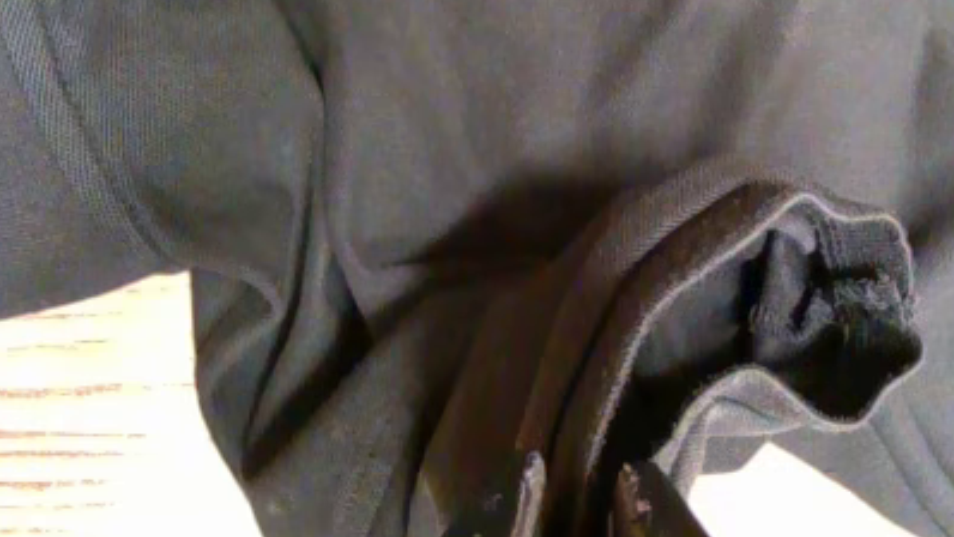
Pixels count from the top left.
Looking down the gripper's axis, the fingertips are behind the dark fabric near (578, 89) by 12.2 cm.
